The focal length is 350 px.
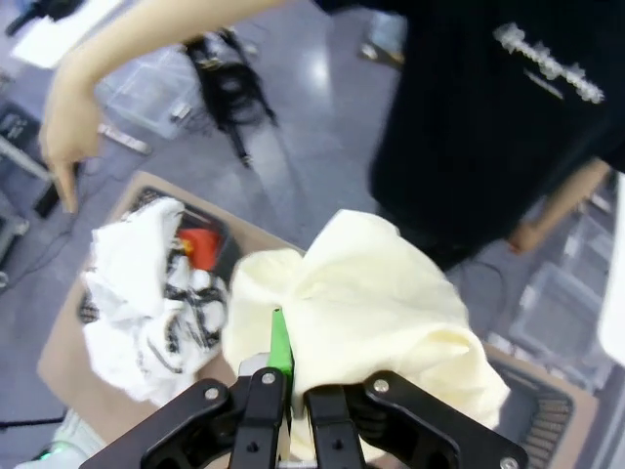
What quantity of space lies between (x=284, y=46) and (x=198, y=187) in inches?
43.52

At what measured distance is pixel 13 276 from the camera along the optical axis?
1.685m

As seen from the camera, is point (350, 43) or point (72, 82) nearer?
point (72, 82)

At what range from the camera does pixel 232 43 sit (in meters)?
1.230

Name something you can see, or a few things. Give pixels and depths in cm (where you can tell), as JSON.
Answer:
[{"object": "pale yellow garment", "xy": [370, 304]}, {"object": "white T-shirt", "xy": [138, 304], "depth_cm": 45.9}]

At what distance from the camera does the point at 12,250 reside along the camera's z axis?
1.743 metres

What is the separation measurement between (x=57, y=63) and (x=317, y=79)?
1419 mm

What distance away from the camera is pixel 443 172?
577mm

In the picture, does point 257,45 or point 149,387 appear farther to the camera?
point 257,45

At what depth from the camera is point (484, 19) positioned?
1.028ft

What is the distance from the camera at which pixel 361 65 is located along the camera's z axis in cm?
195.5

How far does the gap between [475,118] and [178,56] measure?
217.2 centimetres

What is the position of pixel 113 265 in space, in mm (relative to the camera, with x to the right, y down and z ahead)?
(-305, 34, 485)

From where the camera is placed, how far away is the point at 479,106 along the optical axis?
414mm

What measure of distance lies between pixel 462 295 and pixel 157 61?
7.374 ft

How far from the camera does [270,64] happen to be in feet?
6.593

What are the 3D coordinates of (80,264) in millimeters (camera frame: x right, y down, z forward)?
(-1289, 118, 1674)

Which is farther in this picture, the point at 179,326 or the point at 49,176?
the point at 49,176
